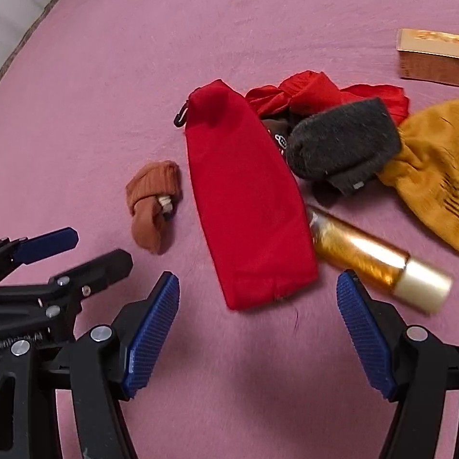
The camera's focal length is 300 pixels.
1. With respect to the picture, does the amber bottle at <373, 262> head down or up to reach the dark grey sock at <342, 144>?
up
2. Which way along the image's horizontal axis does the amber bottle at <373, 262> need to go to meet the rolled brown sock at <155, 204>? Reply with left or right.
left
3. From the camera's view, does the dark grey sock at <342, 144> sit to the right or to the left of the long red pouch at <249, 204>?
right
